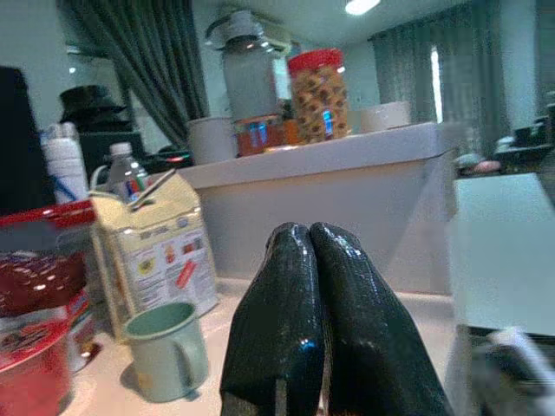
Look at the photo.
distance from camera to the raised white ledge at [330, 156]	44.8 cm
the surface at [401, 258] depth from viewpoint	45.2 cm
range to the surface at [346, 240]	8.1 cm
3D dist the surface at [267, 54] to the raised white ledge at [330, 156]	27.6 cm
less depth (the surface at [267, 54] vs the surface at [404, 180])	The surface at [404, 180]
